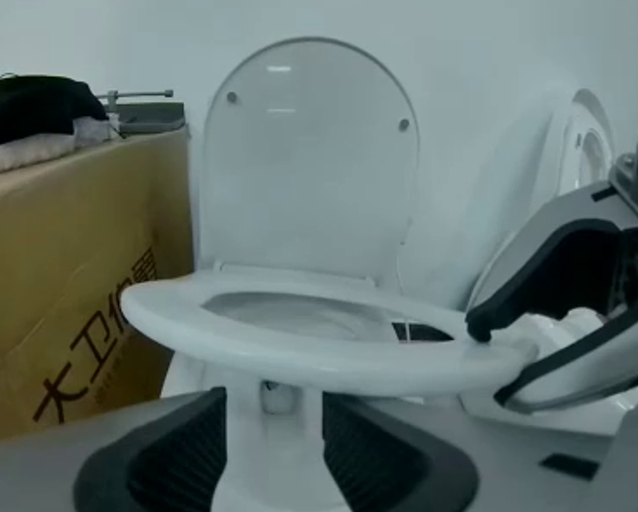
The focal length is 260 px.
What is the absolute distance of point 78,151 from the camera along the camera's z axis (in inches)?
9.44

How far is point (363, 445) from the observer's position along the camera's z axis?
0.237 ft

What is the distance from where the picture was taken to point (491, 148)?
2.223 feet

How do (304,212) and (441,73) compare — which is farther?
(441,73)

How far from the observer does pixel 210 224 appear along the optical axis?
1.404ft

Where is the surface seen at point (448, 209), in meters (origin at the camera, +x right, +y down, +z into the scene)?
(0.381, -0.136, 0.749)

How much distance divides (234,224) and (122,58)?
1.765ft

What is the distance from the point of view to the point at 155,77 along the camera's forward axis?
47.5 cm

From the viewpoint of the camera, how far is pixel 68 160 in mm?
188

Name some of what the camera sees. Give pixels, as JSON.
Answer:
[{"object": "black bag", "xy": [33, 105]}, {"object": "seat", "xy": [285, 334]}]

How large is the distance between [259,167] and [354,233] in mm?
205

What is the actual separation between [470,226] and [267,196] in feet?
2.199

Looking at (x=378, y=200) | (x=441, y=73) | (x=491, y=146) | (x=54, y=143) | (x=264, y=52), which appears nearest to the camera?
(x=54, y=143)

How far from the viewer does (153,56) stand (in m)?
0.451

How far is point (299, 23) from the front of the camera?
47.6 centimetres

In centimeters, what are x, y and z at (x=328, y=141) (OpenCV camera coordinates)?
(1.9, -18.3, 40.5)

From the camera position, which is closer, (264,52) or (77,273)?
(77,273)

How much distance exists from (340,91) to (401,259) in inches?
21.84
